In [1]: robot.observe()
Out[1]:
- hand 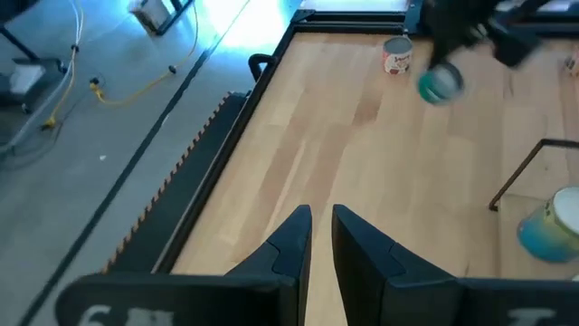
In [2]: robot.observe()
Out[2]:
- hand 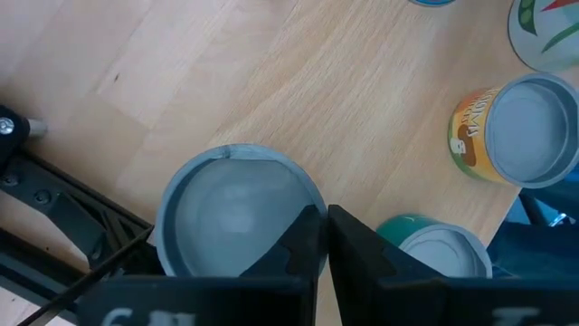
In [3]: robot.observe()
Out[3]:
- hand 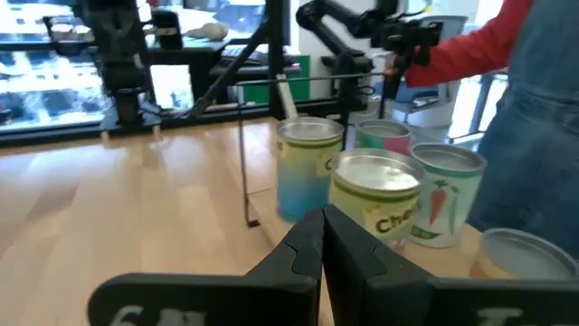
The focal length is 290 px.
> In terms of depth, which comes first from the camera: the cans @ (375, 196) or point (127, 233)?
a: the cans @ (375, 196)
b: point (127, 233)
a
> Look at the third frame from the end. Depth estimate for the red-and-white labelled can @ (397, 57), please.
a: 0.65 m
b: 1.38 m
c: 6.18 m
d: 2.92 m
a
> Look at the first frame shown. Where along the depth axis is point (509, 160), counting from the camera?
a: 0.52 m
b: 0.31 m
a
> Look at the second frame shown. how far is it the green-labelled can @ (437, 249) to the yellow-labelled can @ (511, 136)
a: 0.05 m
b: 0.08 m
b
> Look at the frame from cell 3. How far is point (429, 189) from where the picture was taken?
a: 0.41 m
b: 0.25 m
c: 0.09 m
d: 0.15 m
b
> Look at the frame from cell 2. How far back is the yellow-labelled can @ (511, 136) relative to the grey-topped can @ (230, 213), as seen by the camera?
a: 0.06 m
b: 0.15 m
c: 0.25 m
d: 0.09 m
a
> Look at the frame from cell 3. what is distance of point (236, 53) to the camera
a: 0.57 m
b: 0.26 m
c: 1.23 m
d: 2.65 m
c
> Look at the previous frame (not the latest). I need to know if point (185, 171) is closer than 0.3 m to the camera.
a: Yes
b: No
a
